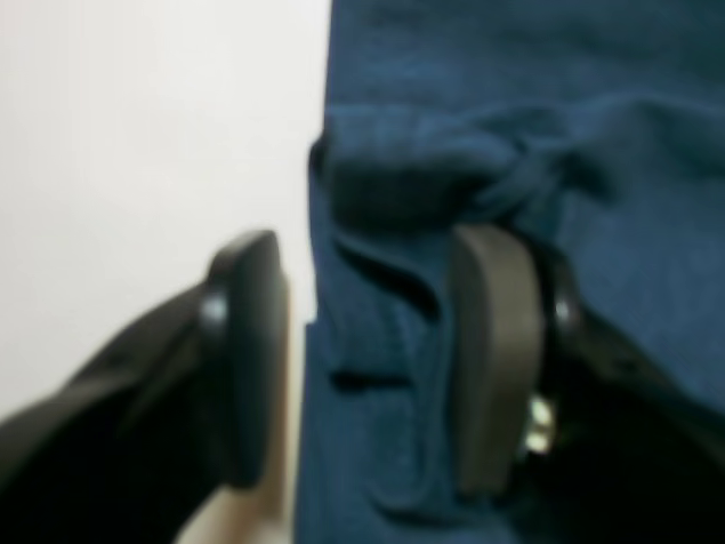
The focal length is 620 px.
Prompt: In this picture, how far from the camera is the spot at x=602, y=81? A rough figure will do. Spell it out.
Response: Ten centimetres.

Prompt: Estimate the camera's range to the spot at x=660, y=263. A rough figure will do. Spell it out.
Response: Eleven centimetres.

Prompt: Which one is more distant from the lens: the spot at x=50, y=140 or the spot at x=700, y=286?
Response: The spot at x=50, y=140.

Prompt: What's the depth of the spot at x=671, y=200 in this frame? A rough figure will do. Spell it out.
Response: Ten centimetres.

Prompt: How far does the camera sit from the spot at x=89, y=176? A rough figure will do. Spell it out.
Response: Twelve centimetres.

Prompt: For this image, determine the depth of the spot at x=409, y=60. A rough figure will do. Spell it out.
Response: Eleven centimetres.

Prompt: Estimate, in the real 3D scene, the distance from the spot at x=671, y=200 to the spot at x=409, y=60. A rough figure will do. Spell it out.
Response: Five centimetres.

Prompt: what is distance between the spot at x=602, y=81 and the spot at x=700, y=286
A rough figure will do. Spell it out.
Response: Four centimetres.

